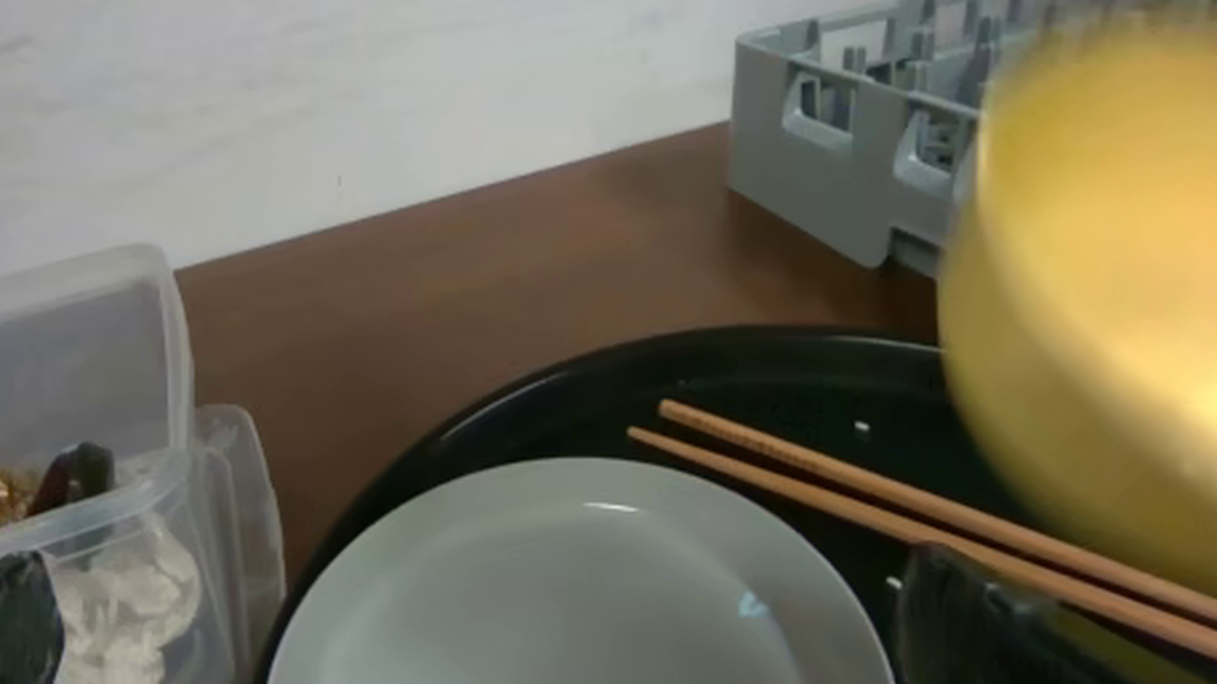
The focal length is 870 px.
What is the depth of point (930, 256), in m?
0.45
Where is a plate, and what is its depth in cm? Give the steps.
Position in the image: (579, 616)
Edge pixels: (296, 612), (864, 612)
Size in pixels = 864 - 296 = 568 px
Physical size ≈ 18.4 cm
Distance from the camera = focal length * physical size / size in pixels = 870 * 18.4 / 568 = 28.2 cm
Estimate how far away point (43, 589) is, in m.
0.09
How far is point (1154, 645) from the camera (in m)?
0.27
